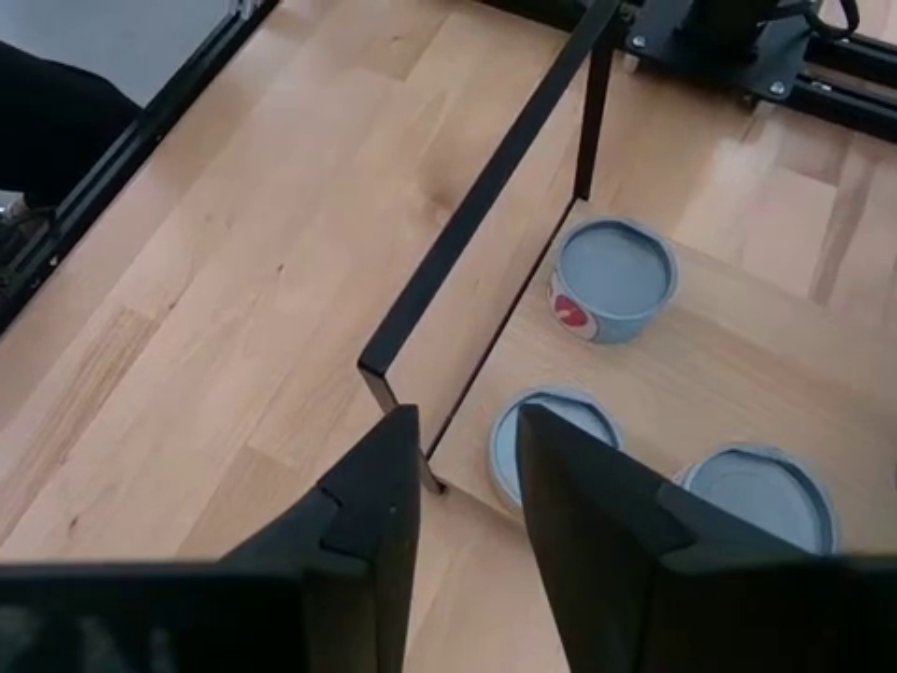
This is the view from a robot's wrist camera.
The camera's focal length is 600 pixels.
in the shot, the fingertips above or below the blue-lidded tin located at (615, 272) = below
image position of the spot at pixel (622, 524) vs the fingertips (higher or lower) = lower
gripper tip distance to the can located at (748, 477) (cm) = 20.2
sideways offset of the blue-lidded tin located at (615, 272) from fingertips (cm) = right 9.8
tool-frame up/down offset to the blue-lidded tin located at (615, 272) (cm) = down 2.7
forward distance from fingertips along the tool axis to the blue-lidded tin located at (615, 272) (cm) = 22.5
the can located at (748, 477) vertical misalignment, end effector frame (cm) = down 9.1
